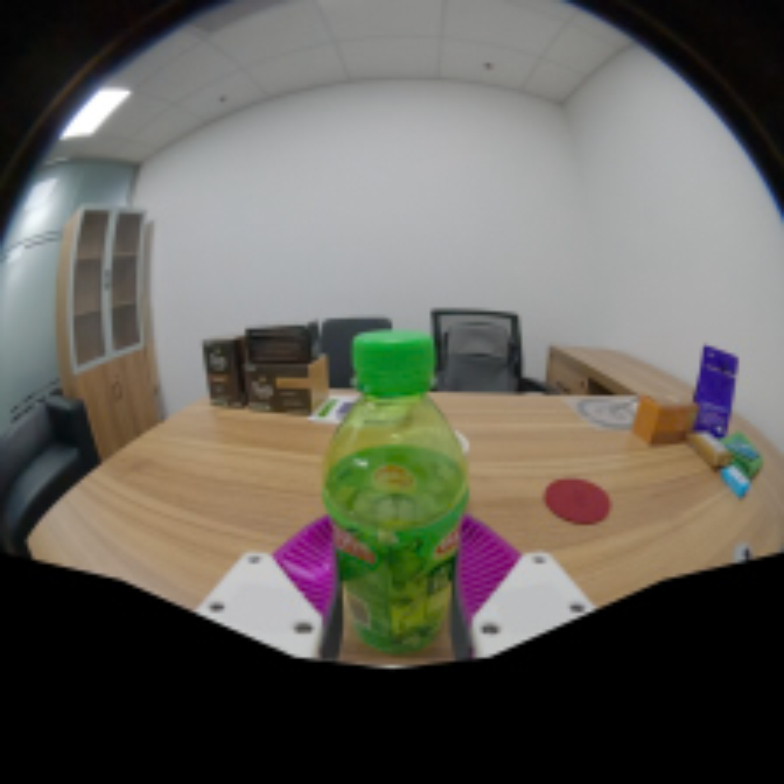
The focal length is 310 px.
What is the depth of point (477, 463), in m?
0.39
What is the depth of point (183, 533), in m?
0.24
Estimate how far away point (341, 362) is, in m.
1.52
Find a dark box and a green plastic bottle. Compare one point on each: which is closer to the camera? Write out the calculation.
Dark box: pixel (225, 358), depth ≈ 55.5 cm
Green plastic bottle: pixel (397, 477), depth ≈ 9.1 cm
Compare the depths: 9.1 < 55.5
Answer: green plastic bottle
